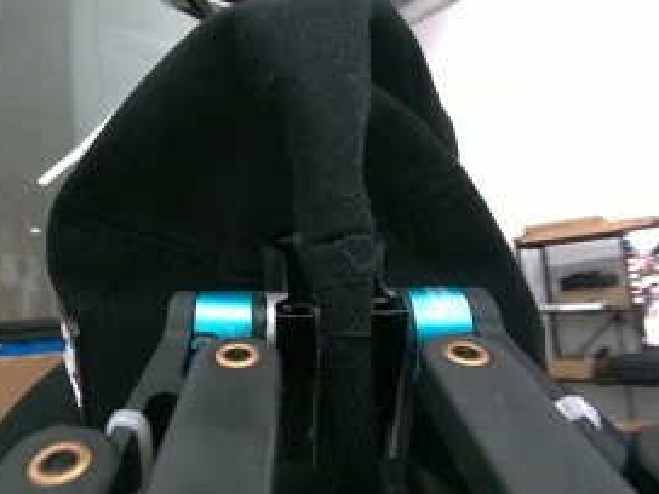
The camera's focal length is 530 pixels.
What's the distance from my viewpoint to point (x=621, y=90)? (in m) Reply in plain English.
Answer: Point (x=621, y=90) sits 3.11 meters from the camera.
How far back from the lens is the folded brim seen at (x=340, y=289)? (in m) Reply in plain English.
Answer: From the viewpoint of this photo, the folded brim seen at (x=340, y=289) is 0.08 meters away.
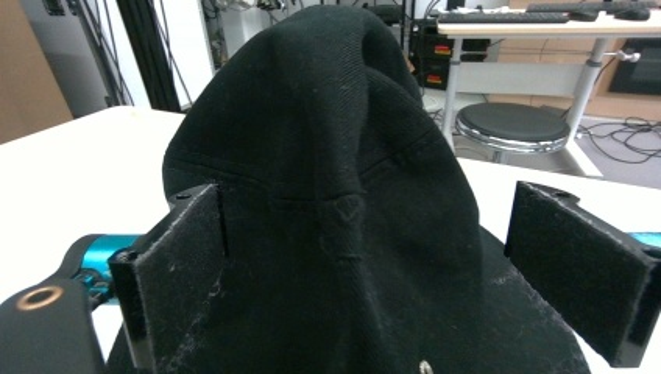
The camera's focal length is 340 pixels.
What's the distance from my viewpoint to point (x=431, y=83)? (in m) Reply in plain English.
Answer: Point (x=431, y=83) sits 2.59 meters from the camera.
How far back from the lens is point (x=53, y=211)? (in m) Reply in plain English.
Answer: From the viewpoint of this photo, point (x=53, y=211) is 0.31 meters away.
